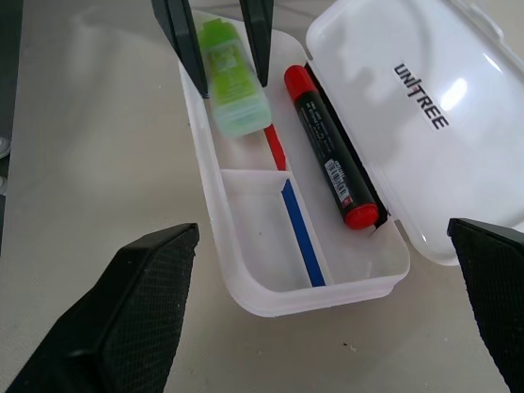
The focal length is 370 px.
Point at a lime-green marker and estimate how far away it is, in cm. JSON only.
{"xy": [239, 101], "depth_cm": 17.7}
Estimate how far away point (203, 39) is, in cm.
20.0
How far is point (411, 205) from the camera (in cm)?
19.9
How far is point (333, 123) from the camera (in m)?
0.23
